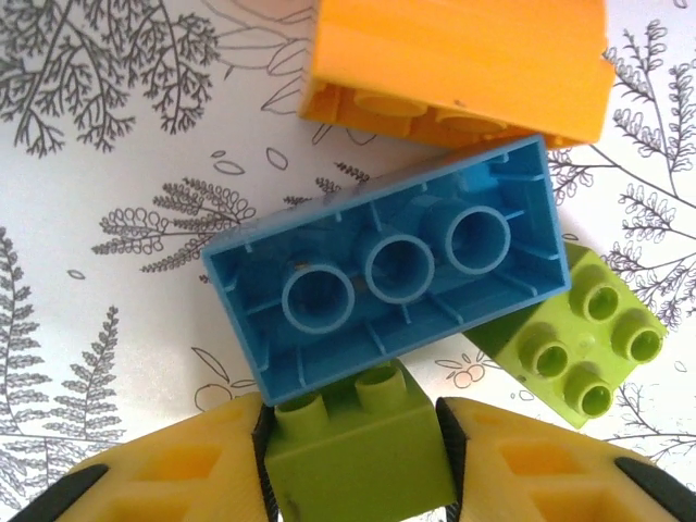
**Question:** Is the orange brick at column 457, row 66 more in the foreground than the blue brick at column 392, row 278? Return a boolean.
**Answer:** true

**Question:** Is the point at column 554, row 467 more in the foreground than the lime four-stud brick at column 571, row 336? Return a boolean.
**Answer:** true

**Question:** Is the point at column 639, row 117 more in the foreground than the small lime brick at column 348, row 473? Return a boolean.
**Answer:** false

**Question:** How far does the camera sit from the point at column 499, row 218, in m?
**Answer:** roughly 0.078 m

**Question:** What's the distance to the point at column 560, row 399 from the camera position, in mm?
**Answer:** roughly 94 mm

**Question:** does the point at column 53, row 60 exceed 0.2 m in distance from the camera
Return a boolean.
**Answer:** false

